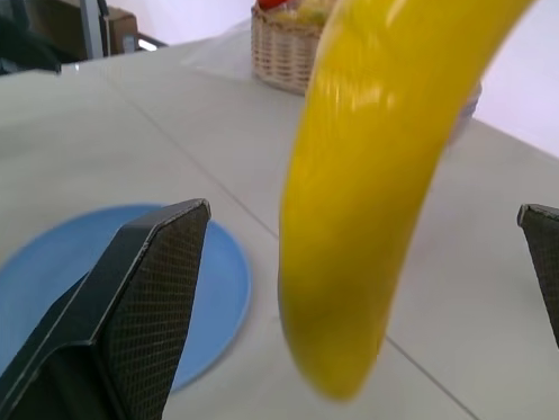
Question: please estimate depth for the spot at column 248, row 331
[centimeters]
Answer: Approx. 33.4 cm.

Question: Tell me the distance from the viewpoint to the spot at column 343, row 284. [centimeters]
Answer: Approx. 8.5 cm.

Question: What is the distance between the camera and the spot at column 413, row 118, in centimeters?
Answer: Approx. 7.4 cm.

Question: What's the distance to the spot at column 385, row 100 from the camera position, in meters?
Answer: Approx. 0.072 m.

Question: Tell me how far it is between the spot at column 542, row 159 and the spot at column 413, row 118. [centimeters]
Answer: Approx. 58.1 cm.

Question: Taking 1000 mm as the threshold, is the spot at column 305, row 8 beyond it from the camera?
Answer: No.

